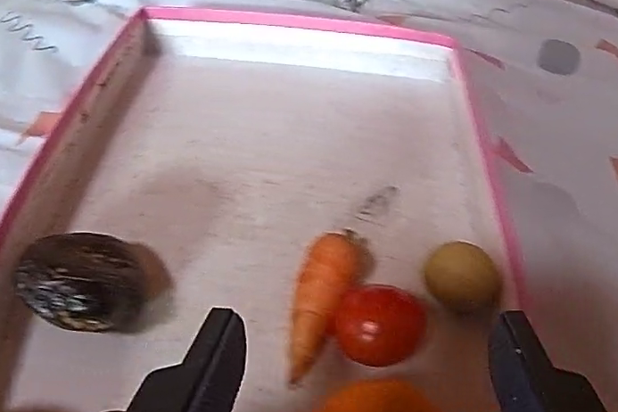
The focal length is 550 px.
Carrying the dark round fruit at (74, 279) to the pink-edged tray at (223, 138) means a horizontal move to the right in the frame.
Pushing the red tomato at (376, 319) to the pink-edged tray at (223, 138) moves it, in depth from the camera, farther
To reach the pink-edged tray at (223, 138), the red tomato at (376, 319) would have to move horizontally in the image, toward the left.
